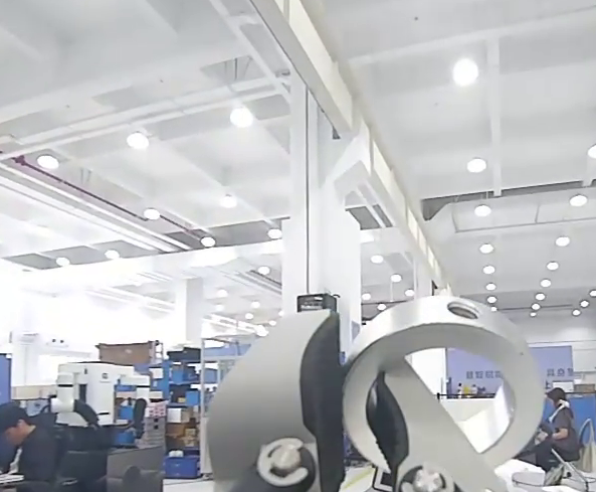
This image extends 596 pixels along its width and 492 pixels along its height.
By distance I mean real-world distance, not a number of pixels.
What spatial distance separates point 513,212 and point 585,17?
3430 millimetres

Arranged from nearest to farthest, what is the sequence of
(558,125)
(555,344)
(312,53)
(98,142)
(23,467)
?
1. (23,467)
2. (312,53)
3. (558,125)
4. (98,142)
5. (555,344)

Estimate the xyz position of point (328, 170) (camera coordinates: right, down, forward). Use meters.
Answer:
(0.330, -0.785, 5.430)

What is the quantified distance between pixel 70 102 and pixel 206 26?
4.987ft

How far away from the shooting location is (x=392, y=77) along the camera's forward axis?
5067 millimetres

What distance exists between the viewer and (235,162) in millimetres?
6240

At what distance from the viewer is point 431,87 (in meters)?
5.131

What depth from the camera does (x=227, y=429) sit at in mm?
93

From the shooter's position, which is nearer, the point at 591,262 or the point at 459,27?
the point at 459,27

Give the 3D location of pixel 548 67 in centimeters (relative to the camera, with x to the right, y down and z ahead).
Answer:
(235.0, -168.4, 469.8)

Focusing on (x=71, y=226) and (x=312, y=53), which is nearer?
(x=312, y=53)

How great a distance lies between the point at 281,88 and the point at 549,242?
4.819 meters

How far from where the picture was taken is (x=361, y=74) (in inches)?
200.18

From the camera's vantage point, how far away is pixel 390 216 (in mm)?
6535

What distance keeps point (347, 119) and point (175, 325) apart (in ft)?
13.882

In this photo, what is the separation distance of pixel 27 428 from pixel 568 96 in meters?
5.595

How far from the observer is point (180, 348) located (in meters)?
6.846

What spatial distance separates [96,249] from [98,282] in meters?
0.508

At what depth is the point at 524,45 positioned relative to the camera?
448.1 centimetres

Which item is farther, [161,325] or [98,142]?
[161,325]

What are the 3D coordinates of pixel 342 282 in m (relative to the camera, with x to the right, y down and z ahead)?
(0.522, 0.419, 5.777)

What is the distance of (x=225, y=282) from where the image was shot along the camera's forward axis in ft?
25.210

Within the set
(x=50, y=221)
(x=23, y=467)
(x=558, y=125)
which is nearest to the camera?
(x=23, y=467)
